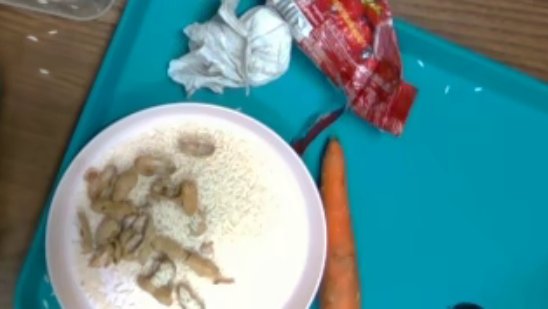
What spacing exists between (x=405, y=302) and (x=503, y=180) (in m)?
0.113

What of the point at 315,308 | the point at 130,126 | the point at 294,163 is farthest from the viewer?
the point at 315,308

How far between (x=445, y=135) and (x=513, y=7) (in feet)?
0.342

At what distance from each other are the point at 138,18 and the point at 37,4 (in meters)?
0.068

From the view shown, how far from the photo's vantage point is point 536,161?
0.448 m

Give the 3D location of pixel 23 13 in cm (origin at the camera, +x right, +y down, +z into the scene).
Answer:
(-16.7, -9.5, 35.3)

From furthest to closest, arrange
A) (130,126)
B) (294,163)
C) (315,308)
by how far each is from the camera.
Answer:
(315,308), (294,163), (130,126)

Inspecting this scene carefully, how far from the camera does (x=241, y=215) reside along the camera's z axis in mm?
390

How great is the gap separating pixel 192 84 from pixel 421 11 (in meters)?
0.173

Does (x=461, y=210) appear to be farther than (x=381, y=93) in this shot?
Yes

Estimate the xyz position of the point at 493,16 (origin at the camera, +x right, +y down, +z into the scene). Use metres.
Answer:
(0.153, -0.099, 0.433)

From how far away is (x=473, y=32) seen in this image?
16.94 inches

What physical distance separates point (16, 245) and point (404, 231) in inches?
10.74

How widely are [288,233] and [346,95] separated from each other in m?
0.100

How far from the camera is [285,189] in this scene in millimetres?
392

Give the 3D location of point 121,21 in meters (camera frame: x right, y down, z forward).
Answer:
(-0.099, -0.086, 0.354)

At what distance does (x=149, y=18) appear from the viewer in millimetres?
371

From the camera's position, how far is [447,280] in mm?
441

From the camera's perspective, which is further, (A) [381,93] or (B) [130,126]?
(A) [381,93]

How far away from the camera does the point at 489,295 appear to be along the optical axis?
0.450 metres

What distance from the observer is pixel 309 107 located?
403 millimetres

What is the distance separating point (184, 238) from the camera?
38.0 cm

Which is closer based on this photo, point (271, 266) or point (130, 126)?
point (130, 126)
